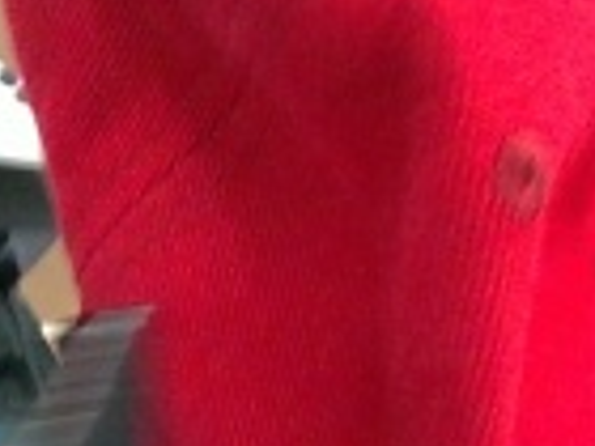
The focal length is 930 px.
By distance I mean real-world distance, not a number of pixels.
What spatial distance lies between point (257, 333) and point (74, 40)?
5.2 centimetres

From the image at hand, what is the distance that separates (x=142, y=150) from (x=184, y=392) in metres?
0.036

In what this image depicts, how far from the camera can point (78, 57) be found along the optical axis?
14.3cm

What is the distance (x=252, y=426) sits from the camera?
13.2cm

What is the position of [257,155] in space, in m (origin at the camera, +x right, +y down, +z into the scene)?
(-0.006, -0.009, 0.133)

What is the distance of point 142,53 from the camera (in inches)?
5.49

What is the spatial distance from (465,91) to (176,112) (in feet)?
0.147

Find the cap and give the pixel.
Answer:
(524, 312)

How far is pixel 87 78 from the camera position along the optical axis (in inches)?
5.61

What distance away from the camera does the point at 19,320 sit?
221 millimetres

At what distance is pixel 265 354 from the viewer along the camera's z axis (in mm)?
133

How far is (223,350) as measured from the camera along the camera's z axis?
0.440 feet

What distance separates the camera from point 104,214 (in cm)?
14.1

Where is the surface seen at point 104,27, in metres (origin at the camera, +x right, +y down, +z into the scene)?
(-0.028, -0.028, 0.141)
